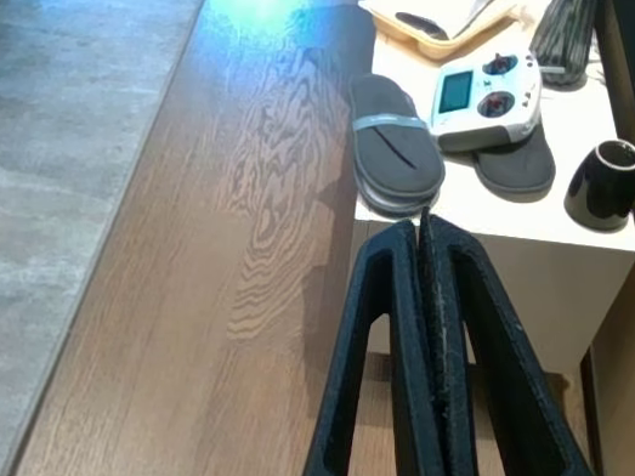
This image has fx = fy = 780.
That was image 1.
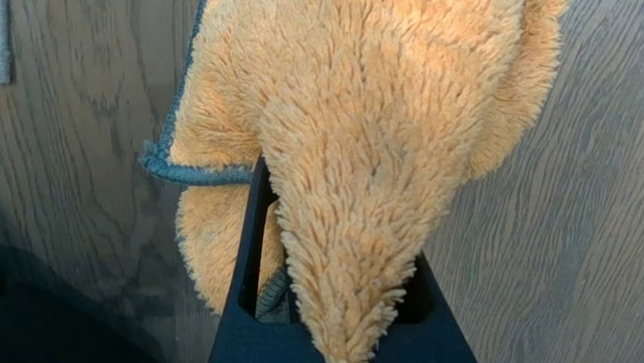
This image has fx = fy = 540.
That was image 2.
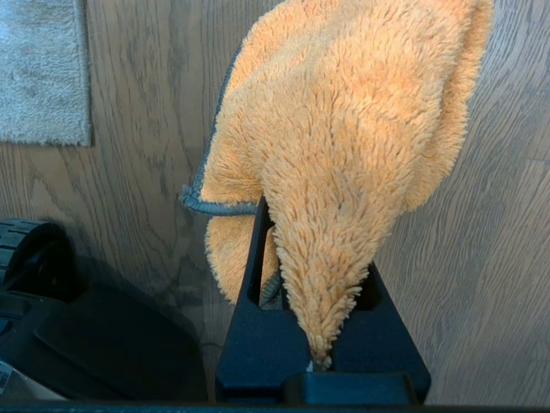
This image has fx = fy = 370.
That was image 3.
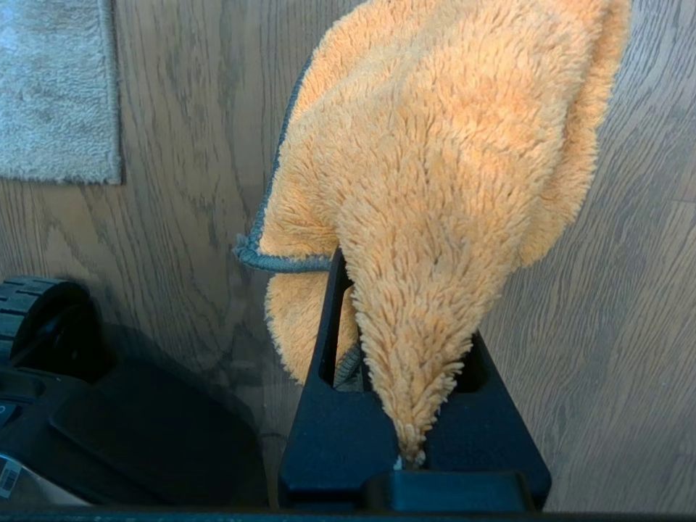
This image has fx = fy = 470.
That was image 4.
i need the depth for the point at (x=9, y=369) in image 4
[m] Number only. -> 0.39
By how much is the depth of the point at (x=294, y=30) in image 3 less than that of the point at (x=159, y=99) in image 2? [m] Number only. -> 0.33
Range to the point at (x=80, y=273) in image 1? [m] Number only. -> 1.45
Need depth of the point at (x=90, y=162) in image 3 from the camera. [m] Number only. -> 0.47
